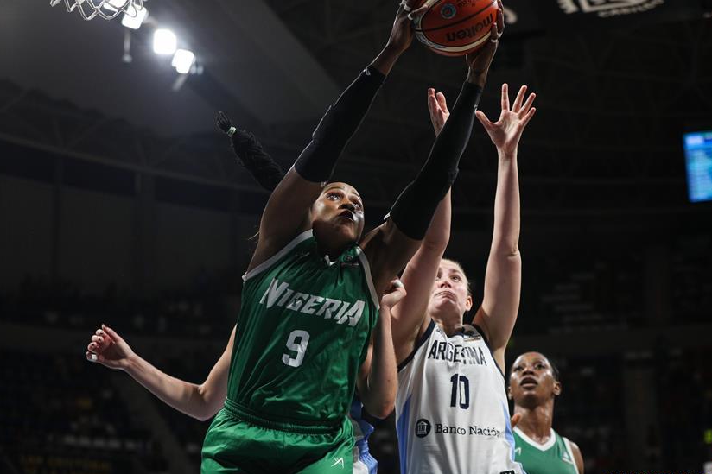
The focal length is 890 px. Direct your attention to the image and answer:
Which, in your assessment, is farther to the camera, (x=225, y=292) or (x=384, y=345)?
(x=225, y=292)

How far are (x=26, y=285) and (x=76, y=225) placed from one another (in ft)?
6.68

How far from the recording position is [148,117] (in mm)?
18011

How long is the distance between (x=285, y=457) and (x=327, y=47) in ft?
44.3

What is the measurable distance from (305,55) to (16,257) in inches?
332

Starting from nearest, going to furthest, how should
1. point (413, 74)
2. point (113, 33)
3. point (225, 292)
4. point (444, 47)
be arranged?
point (444, 47) < point (113, 33) < point (413, 74) < point (225, 292)

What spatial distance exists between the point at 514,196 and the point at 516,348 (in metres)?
17.0

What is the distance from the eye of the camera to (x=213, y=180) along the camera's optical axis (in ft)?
69.2

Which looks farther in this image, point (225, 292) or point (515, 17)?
point (225, 292)

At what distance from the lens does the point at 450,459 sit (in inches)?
148

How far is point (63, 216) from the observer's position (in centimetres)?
1952

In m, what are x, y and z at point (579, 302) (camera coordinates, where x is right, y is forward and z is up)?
(5.53, 22.11, -1.63)

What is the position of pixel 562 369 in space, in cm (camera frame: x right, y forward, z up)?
(478, 2063, -307)

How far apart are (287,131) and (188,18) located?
22.9 feet

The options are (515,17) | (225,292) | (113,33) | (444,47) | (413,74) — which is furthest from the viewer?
(225,292)

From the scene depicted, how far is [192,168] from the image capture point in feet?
69.0

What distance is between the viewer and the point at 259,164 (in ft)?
11.6

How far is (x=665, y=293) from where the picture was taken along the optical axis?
21.5 meters

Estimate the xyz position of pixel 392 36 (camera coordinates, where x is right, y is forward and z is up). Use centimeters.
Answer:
(12, 297, 66)

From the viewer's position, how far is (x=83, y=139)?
19081 millimetres

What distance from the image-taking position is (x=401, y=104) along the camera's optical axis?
1854 cm

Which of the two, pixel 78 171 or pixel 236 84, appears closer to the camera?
pixel 236 84

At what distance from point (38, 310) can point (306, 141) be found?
6525 mm
